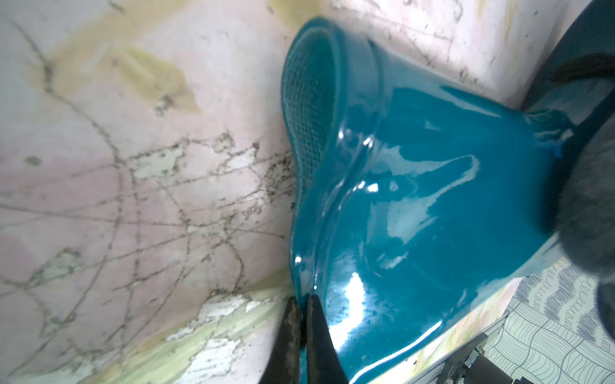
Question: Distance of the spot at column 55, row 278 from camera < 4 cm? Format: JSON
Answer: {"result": false}

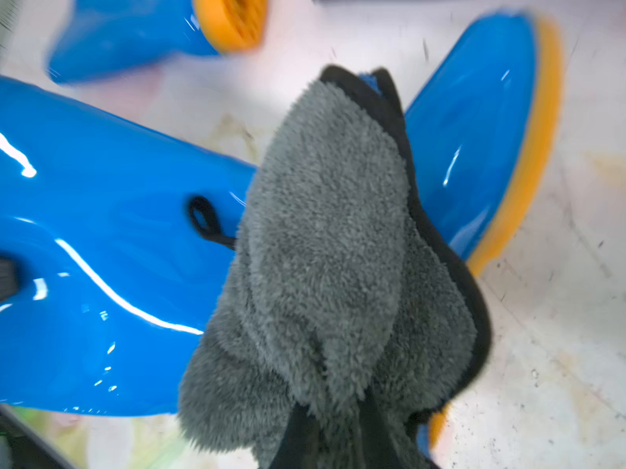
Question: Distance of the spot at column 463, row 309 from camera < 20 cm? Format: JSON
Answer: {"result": true}

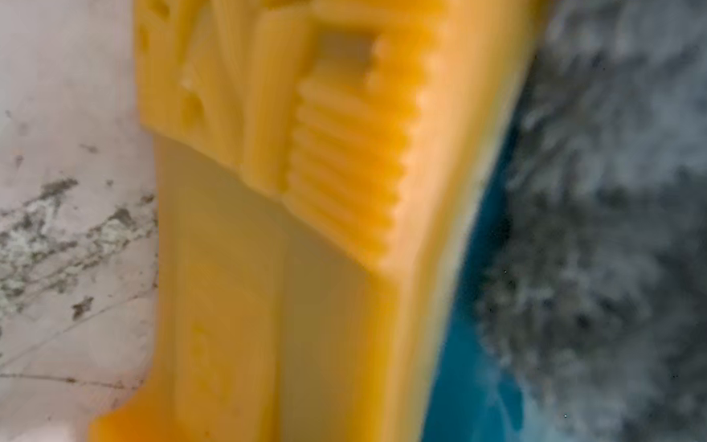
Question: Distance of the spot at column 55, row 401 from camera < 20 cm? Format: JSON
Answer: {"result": true}

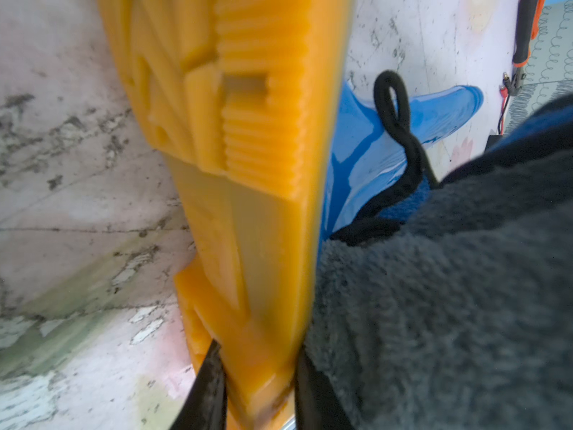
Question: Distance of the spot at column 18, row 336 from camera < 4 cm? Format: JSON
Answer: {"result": false}

